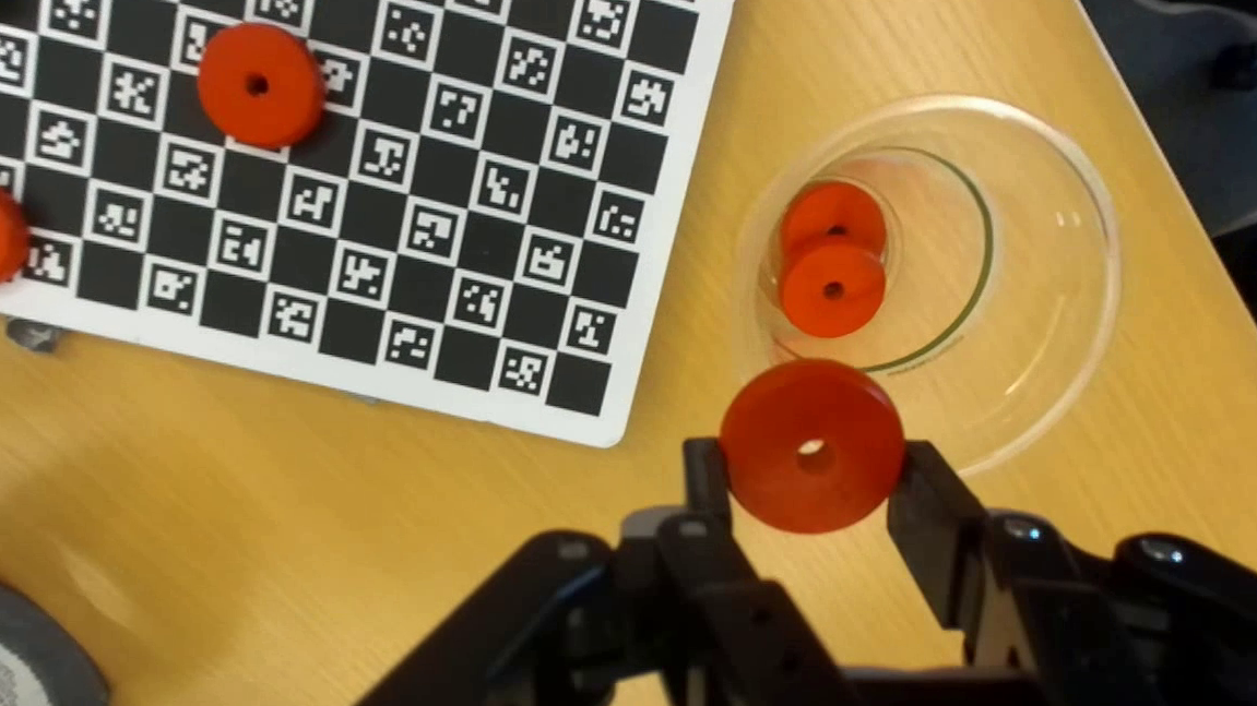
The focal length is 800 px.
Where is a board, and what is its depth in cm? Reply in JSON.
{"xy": [585, 420], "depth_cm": 28.8}
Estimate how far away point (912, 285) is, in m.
0.30
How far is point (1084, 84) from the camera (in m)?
0.29
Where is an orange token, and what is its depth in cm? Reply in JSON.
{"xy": [814, 393], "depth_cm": 15.4}
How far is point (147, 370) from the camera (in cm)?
29.7
